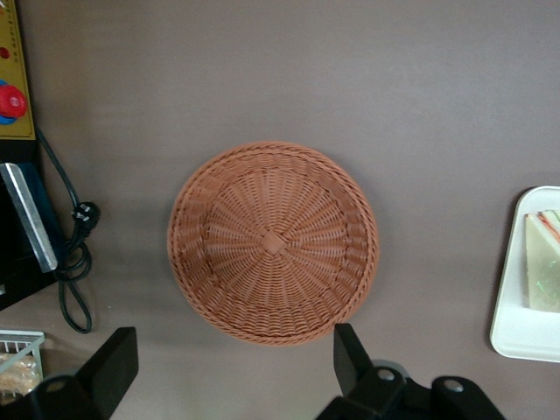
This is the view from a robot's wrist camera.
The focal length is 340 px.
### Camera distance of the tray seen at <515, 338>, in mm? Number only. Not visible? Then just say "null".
516

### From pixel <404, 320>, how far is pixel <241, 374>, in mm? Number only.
286

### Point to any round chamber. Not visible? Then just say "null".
null

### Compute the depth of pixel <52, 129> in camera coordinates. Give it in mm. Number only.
520

